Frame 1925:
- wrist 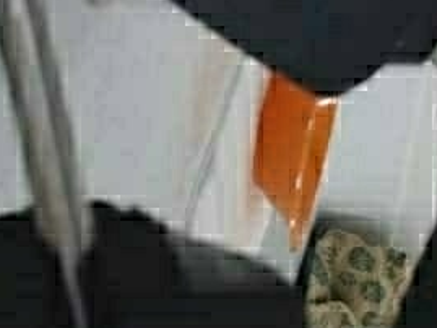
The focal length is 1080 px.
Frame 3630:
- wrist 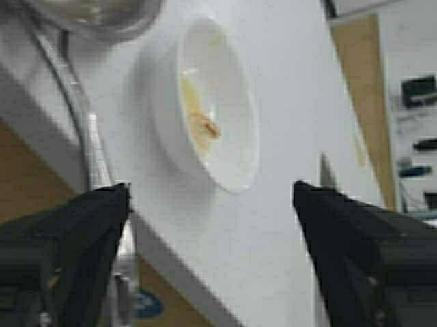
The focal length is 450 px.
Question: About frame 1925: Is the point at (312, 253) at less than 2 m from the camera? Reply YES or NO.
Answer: YES

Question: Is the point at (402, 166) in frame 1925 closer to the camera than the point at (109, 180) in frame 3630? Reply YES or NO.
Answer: NO

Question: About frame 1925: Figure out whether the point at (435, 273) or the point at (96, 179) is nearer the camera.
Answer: The point at (435, 273)

